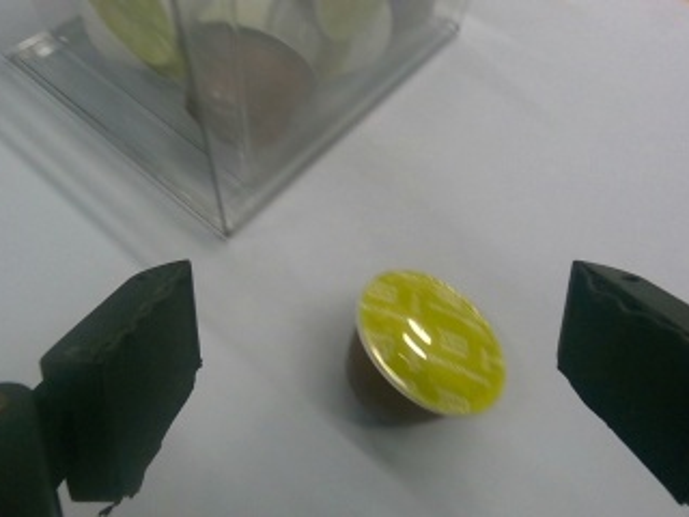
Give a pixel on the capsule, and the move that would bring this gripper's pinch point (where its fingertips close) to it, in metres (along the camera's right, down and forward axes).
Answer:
(431, 343), offset (0.020, 0.020, 0.033)

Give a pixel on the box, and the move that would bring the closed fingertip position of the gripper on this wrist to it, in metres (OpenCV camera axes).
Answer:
(227, 98), offset (-0.046, -0.059, 0.040)

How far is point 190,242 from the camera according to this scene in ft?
0.63

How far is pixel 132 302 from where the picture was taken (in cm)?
7.7

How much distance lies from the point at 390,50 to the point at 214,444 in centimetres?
20.1

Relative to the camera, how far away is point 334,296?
18.9 cm

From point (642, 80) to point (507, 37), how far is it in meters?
0.08

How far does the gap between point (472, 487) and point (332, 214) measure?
119 mm

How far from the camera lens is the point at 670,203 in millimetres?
230

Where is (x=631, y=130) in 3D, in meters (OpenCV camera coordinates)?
(0.153, -0.068, 0.250)

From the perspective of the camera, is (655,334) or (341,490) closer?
(655,334)

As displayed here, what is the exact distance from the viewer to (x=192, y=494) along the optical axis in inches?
5.95

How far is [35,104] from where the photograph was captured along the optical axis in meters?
0.22

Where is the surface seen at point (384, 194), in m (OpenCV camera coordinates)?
(0.018, -0.029, 0.214)

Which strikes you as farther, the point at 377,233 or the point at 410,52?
the point at 410,52

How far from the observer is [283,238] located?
198 millimetres

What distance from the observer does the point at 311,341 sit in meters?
0.18

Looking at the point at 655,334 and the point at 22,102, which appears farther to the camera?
the point at 22,102
